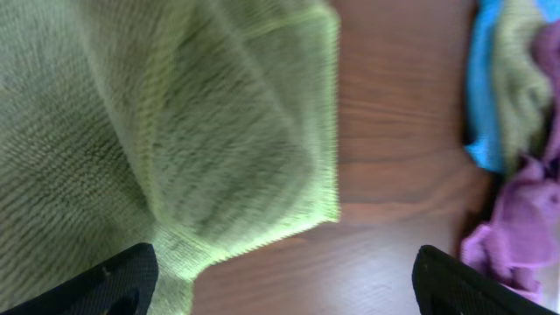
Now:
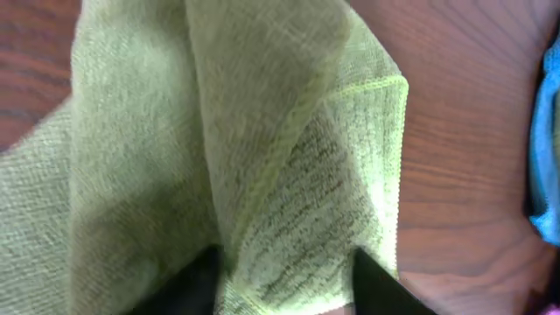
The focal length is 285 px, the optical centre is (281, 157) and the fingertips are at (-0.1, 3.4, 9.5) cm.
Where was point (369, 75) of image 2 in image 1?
[290, 8]
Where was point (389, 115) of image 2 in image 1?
[320, 51]
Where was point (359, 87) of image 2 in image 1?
[280, 22]
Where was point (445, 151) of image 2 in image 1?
[382, 88]
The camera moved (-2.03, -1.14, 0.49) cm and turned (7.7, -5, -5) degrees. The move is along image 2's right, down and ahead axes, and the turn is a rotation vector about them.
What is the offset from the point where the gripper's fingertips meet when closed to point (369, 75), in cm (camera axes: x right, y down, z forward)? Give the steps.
Match in image 1: (290, 8)
Lens distortion: small
Corrected for the turn = (290, 8) rotated by (-7.7, 5, 5) degrees = (325, 55)
Shift in x = 325 - 369 = -44 px
Pixels from centre = 325 - 281 = 44 px
Depth = (focal length * move right - pixels from centre * move ahead) / shift = (285 * (-2.03) - 44 * 0.49) / (-44) = (-578.55 - 21.56) / (-44) = -600.11 / (-44) = 13.6 cm
Right of the camera = (x - centre x) * depth / focal length = (369 - 281) * 13.6 / 285 = 4.2 cm
Down from the camera = (y - centre y) * depth / focal length = (75 - 157) * 13.6 / 285 = -3.9 cm
From the fingertips = (right, down, depth) - fingertips = (4.2, -3.9, 13.6) - (-0.1, 3.4, 9.5) = (4.3, -7.3, 4.1) cm
Between the fingers? no
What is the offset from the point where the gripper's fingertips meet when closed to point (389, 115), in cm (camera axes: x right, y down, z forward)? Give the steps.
Match in image 1: (320, 51)
Lens distortion: small
Corrected for the turn = (320, 51) rotated by (-7.7, 5, 5) degrees = (351, 96)
Shift in x = 351 - 389 = -38 px
Pixels from centre = 351 - 281 = 70 px
Depth = (focal length * move right - pixels from centre * move ahead) / shift = (285 * (-2.03) - 70 * 0.49) / (-38) = (-578.55 - 34.3) / (-38) = -612.85 / (-38) = 16.1 cm
Right of the camera = (x - centre x) * depth / focal length = (389 - 281) * 16.1 / 285 = 6.1 cm
Down from the camera = (y - centre y) * depth / focal length = (115 - 157) * 16.1 / 285 = -2.4 cm
From the fingertips = (right, down, depth) - fingertips = (6.1, -2.4, 16.1) - (-0.1, 3.4, 9.5) = (6.2, -5.8, 6.6) cm
Between the fingers? no
